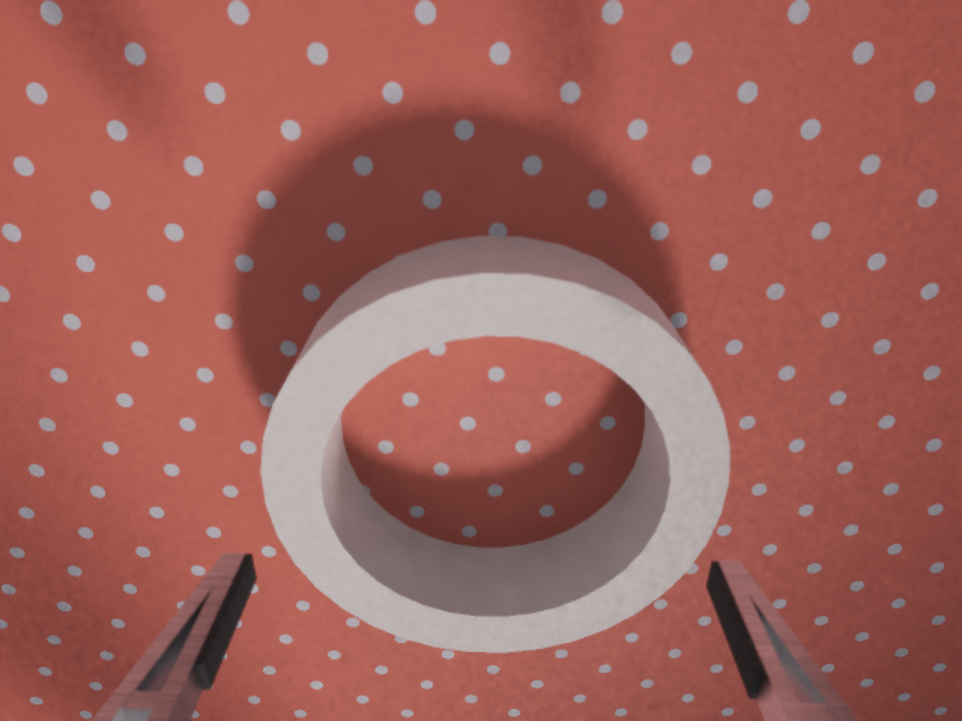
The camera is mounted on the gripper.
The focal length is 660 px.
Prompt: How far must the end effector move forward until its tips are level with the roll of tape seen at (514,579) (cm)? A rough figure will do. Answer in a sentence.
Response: Looking down the gripper's axis, the fingertips are behind the roll of tape seen at (514,579) by 4 centimetres.

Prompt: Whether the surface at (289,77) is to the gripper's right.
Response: nope

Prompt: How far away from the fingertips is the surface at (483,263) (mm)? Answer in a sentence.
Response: The surface at (483,263) lies roughly 56 millimetres from the fingertips.

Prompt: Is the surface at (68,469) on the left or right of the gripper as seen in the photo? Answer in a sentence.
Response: Relative to the gripper, the surface at (68,469) is on the left.

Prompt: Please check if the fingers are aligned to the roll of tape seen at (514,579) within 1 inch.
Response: nope

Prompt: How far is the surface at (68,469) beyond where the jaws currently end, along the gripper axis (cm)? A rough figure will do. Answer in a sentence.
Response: The surface at (68,469) lies ahead of the gripper tips, along the gripper axis, by 6 centimetres.

